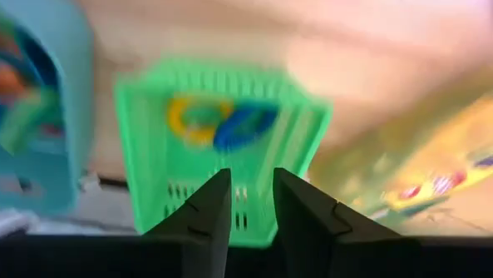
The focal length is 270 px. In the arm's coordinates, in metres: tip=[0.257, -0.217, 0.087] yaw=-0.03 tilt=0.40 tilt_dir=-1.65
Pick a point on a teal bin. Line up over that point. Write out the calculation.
Teal bin: at (26, 178)
Going straight down, the gripper lands at: (248, 86)
Gap right in the image ~ -0.167 m
Gap up in the image ~ -0.076 m
Image right, in the arm's axes = (cos(yaw), sin(yaw)) = (cos(-0.03), sin(-0.03)) = (1.000, -0.030)
Image up, in the arm's axes = (-sin(yaw), cos(yaw)) = (0.030, 1.000)
Move = gap right * image right + gap up * image up = -0.167 * (1.000, -0.030) + (-0.076) * (0.030, 1.000) = (-0.169, -0.071) m
New position = tip + move = (0.257, -0.217) + (-0.169, -0.071) = (0.088, -0.288) m
Length of the move = sqrt((-0.169)**2 + (-0.071)**2) = 0.183 m
Already lined up (within 0.02 m)? 0.183 >= 0.02, so no
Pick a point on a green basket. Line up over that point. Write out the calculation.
Green basket: at (170, 166)
Going straight down, the gripper lands at: (248, 86)
Gap right in the image ~ -0.066 m
Gap up in the image ~ -0.104 m
Image right, in the arm's axes = (cos(yaw), sin(yaw)) = (cos(-0.03), sin(-0.03)) = (1.000, -0.030)
Image up, in the arm's axes = (-sin(yaw), cos(yaw)) = (0.030, 1.000)
Move = gap right * image right + gap up * image up = -0.066 * (1.000, -0.030) + (-0.104) * (0.030, 1.000) = (-0.069, -0.102) m
New position = tip + move = (0.257, -0.217) + (-0.069, -0.102) = (0.188, -0.319) m
Length of the move = sqrt((-0.069)**2 + (-0.102)**2) = 0.123 m
Already lined up (within 0.02 m)? 0.123 >= 0.02, so no
